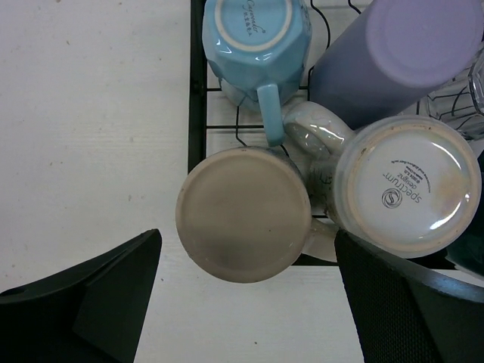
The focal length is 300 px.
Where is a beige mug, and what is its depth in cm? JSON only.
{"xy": [243, 213], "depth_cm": 16.0}
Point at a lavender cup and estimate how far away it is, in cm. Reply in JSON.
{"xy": [408, 53], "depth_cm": 15.6}
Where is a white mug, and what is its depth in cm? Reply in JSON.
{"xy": [404, 196], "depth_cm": 17.6}
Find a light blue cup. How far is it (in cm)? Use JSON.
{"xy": [257, 30], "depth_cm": 17.9}
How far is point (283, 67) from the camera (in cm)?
19.5
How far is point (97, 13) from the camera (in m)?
0.320
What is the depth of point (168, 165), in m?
0.329
